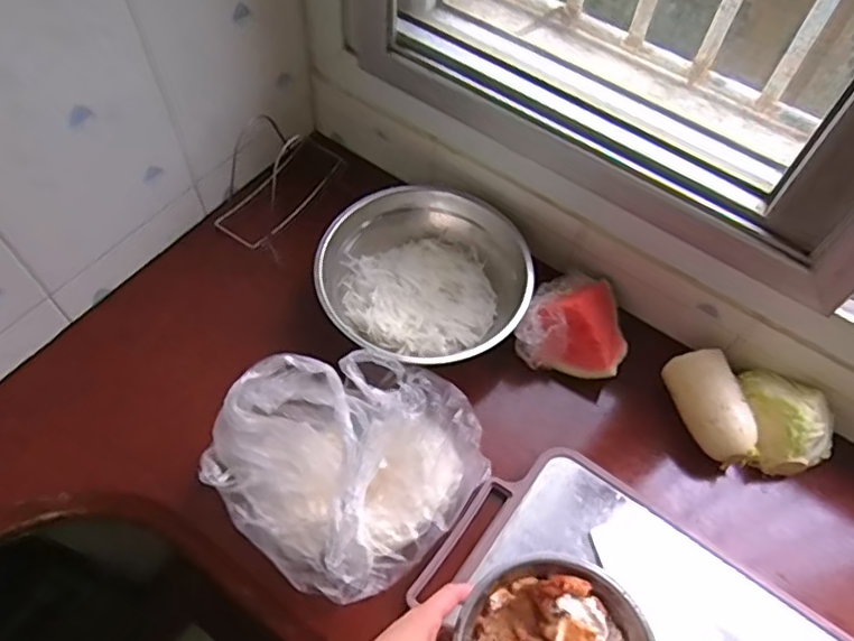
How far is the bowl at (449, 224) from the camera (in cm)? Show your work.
Edges: (313, 275), (535, 275)
Real size ≈ 24.2 cm
Size in pixels = 535 − 313 = 222 px
Focal length ≈ 650 px
Distance = focal length × real size ÷ size in pixels = 650 × 24.2 ÷ 222 = 70.9 cm
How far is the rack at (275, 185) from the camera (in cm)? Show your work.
Edges: (309, 135), (236, 242)
Real size ≈ 15.3 cm
Size in pixels = √((309 − 236)² + (242 − 135)²) = 130 px
Distance = focal length × real size ÷ size in pixels = 650 × 15.3 ÷ 130 = 76.5 cm
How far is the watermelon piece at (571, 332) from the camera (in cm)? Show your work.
Edges: (515, 343), (627, 343)
Real size ≈ 12.1 cm
Size in pixels = 627 − 515 = 112 px
Distance = focal length × real size ÷ size in pixels = 650 × 12.1 ÷ 112 = 70.2 cm
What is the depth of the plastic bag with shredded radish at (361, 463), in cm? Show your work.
Edges: (249, 367), (432, 548)
Real size ≈ 23.6 cm
Size in pixels = √((432 − 249)² + (548 − 367)²) = 257 px
Distance = focal length × real size ÷ size in pixels = 650 × 23.6 ÷ 257 = 59.7 cm
